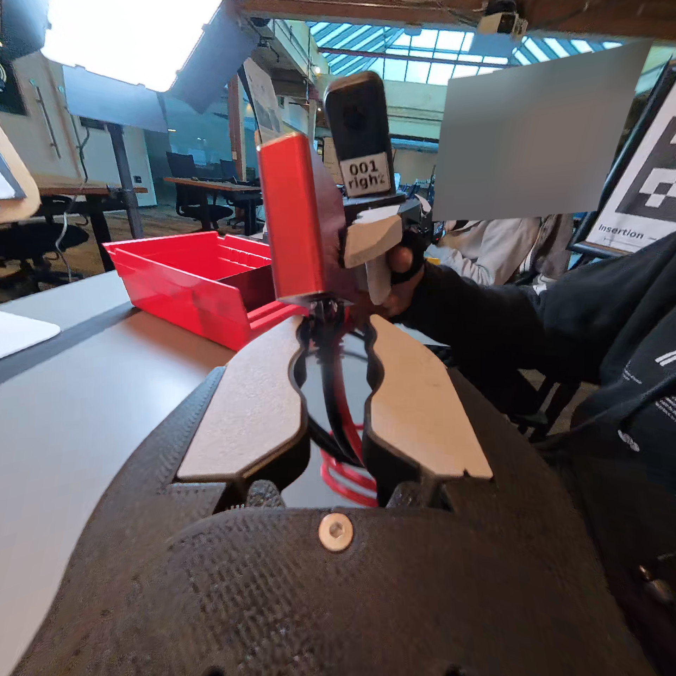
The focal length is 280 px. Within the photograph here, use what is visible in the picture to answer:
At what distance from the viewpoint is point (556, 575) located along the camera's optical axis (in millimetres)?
48

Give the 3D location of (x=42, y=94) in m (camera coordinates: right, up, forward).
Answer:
(-3.777, 3.107, 3.620)

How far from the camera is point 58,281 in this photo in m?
1.926

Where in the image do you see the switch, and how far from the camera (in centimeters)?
[292,219], 11.1 centimeters

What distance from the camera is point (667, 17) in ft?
10.668

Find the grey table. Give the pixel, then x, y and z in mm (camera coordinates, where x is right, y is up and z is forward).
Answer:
(91, 384), at (-275, -52, 317)

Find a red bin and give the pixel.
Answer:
(183, 270)

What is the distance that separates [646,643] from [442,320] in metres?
0.277

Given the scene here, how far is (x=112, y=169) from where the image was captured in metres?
4.663

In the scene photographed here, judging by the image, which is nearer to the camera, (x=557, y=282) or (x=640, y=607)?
(x=640, y=607)

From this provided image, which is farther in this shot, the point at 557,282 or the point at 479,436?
the point at 557,282

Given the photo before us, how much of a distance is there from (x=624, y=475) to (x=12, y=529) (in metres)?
0.446

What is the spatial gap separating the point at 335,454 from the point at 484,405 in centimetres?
9.1

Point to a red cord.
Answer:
(347,475)

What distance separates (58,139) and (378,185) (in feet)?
19.297

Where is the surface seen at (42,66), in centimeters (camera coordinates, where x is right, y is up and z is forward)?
(-371.2, 341.1, 356.6)

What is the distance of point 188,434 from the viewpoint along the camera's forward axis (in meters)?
0.071

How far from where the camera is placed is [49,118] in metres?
3.733

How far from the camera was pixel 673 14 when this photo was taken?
10.618 feet

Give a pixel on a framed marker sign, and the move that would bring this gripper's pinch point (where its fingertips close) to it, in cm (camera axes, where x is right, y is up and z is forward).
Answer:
(640, 183), offset (54.9, 27.2, 37.1)

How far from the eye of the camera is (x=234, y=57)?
0.552 meters

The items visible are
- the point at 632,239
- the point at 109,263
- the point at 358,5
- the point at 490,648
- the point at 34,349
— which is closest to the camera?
the point at 490,648
